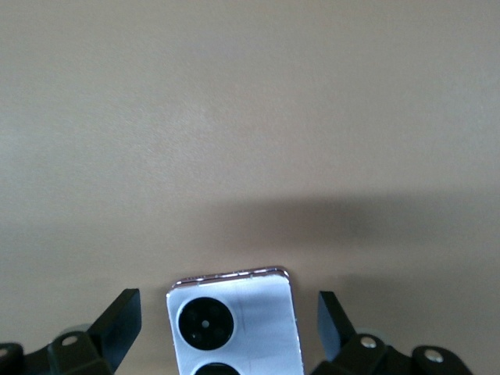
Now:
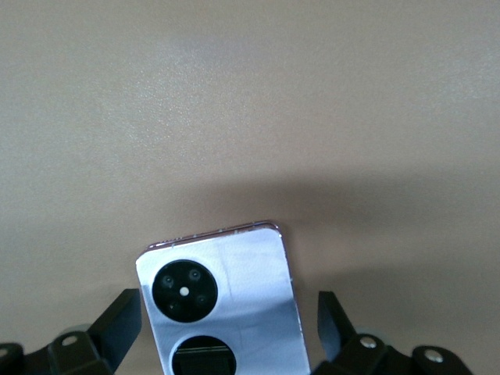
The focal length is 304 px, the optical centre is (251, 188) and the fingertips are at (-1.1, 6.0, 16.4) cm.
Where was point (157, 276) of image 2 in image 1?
[183, 310]
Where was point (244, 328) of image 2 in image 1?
[254, 359]
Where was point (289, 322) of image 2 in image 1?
[292, 356]
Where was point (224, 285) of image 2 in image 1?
[239, 321]
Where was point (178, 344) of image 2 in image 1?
[197, 368]
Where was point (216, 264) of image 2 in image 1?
[233, 303]
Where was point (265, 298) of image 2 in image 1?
[272, 335]
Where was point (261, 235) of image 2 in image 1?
[272, 281]
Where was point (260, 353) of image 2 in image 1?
out of view
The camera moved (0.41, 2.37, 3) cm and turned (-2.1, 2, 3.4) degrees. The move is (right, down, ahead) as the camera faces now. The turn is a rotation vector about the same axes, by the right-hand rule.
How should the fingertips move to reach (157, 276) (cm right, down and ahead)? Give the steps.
Match in image 1: (183, 310)
Lens distortion: small
Without the rotation = (183, 310) rotated by (2.1, -2, -3.4) degrees = (180, 302)
Shift in y = 302 - 276 = 26 px
Pixels from centre = 302 - 188 = 114 px
Depth = (focal length * move down - pixels from centre * move ahead) / shift = (304 * 2.37 - 114 * 3) / 26 = (720.48 - 342) / 26 = 378.48 / 26 = 14.6 cm
Right of the camera = (x - centre x) * depth / focal length = (157 - 251) * 14.6 / 304 = -4.5 cm
Down from the camera = (y - centre y) * depth / focal length = (276 - 188) * 14.6 / 304 = 4.2 cm
Offset = (right, down, depth) - fingertips = (-4.5, 4.2, 14.6) - (-1.1, 6.0, 16.4) = (-3.4, -1.8, -1.8) cm
Would closing now pinch that exact spot? no
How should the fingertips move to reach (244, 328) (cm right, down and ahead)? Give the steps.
Match in image 1: (254, 359)
Lens distortion: small
Without the rotation = (254, 359) rotated by (2.1, -2, -3.4) degrees = (253, 344)
Shift in y = 344 - 328 = 16 px
Pixels from centre = 344 - 188 = 156 px
Depth = (focal length * move down - pixels from centre * move ahead) / shift = (304 * 2.37 - 156 * 3) / 16 = (720.48 - 468) / 16 = 252.48 / 16 = 15.8 cm
Right of the camera = (x - centre x) * depth / focal length = (244 - 251) * 15.8 / 304 = -0.4 cm
Down from the camera = (y - centre y) * depth / focal length = (328 - 188) * 15.8 / 304 = 7.3 cm
Offset = (right, down, depth) - fingertips = (-0.4, 7.3, 15.8) - (-1.1, 6.0, 16.4) = (0.7, 1.3, -0.6) cm
Would closing now pinch that exact spot? maybe
